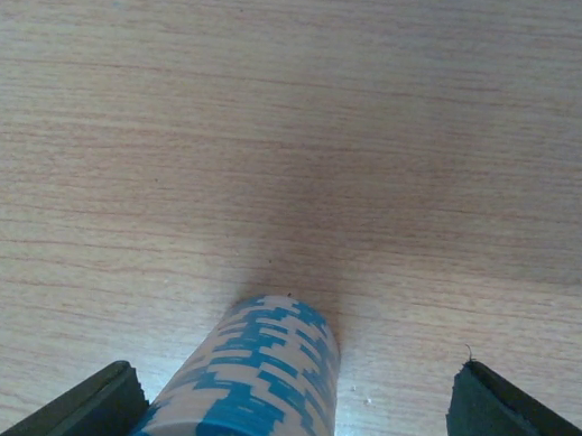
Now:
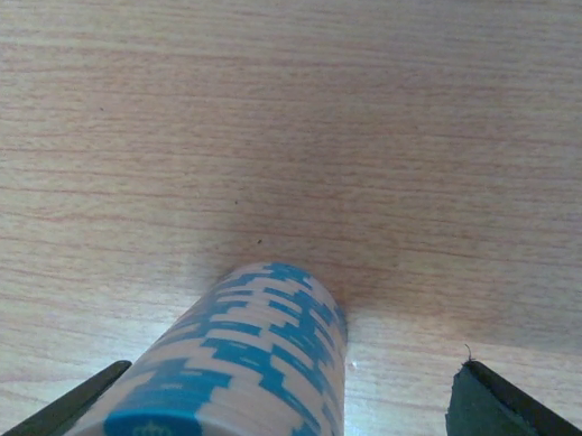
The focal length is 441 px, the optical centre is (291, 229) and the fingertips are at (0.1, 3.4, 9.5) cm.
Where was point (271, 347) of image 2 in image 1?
[304, 392]
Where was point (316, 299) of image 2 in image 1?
[329, 348]
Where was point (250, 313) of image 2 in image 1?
[289, 353]
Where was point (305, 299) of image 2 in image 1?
[323, 348]
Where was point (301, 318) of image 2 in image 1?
[320, 367]
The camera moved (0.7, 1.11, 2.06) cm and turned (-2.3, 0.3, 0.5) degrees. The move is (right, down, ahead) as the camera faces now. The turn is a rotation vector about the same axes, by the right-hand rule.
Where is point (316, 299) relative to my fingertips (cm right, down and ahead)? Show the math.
Match in image 1: (329, 348)
Lens distortion: small
Corrected for the turn = (329, 348) rotated by (2.3, -0.3, -0.5) degrees = (327, 329)
Disparity in y = 329 - 299 = 30 px
Pixels from centre = 329 - 229 = 100 px
Depth = (focal length * move down - pixels from centre * move ahead) / disparity = (441 * 1.11 - 100 * 2.06) / 30 = (489.51 - 206) / 30 = 283.51 / 30 = 9.5 cm
Right of the camera = (x - centre x) * depth / focal length = (316 - 291) * 9.5 / 441 = 0.5 cm
Down from the camera = (y - centre y) * depth / focal length = (299 - 229) * 9.5 / 441 = 1.5 cm
Offset = (right, down, depth) - fingertips = (0.5, 1.5, 9.5) - (0.1, 3.4, 9.5) = (0.4, -1.9, 0.0) cm
Between the fingers? maybe
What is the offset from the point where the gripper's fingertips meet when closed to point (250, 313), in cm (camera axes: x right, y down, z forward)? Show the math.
Match in image 1: (289, 353)
Lens distortion: small
Corrected for the turn = (289, 353) rotated by (2.3, -0.3, -0.5) degrees = (288, 334)
Disparity in x = 288 - 250 = 38 px
Pixels from centre = 288 - 291 = -3 px
Depth = (focal length * move right - pixels from centre * move ahead) / disparity = (441 * 0.7 - (-3) * 2.06) / 38 = (308.7 - (-6.18)) / 38 = 314.88 / 38 = 8.3 cm
Right of the camera = (x - centre x) * depth / focal length = (250 - 291) * 8.3 / 441 = -0.8 cm
Down from the camera = (y - centre y) * depth / focal length = (313 - 229) * 8.3 / 441 = 1.6 cm
Offset = (right, down, depth) - fingertips = (-0.8, 1.6, 8.3) - (0.1, 3.4, 9.5) = (-0.9, -1.8, -1.2) cm
Between the fingers? no
